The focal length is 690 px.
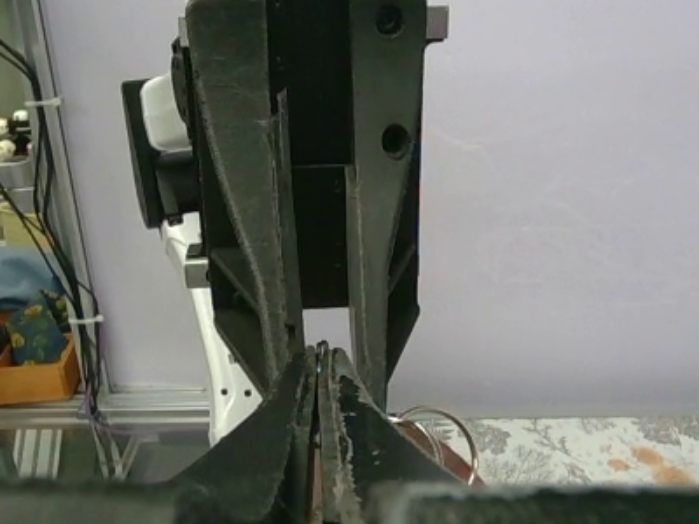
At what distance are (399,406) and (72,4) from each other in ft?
1.981

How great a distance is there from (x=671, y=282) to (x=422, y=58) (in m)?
0.734

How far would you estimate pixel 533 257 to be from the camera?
0.809 m

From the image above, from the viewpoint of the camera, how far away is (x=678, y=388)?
2.869 feet

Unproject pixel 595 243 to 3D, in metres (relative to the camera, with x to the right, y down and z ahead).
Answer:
(0.284, -0.021, 0.802)

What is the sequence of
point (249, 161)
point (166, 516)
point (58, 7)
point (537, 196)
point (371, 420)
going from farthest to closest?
point (537, 196)
point (58, 7)
point (249, 161)
point (371, 420)
point (166, 516)

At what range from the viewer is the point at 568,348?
2.800 ft

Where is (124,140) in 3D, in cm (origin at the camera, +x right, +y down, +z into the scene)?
(-25.0, -13.5, 75.3)

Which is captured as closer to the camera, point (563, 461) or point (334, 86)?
point (334, 86)

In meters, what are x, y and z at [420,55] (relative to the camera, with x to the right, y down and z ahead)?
(0.019, -0.056, 0.186)

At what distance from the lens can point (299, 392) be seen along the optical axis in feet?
0.371

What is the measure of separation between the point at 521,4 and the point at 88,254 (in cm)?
55.7

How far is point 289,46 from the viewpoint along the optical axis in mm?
190

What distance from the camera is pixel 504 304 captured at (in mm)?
831

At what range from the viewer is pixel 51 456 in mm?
767

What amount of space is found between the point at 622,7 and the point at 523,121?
146 mm

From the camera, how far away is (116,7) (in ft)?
2.309

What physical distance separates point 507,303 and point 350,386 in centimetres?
73.9

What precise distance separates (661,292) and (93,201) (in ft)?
2.222

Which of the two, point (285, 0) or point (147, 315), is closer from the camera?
point (285, 0)

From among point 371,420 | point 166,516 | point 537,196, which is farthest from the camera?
point 537,196

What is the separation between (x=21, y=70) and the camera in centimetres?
71.1

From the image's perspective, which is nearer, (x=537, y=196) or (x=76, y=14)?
(x=76, y=14)
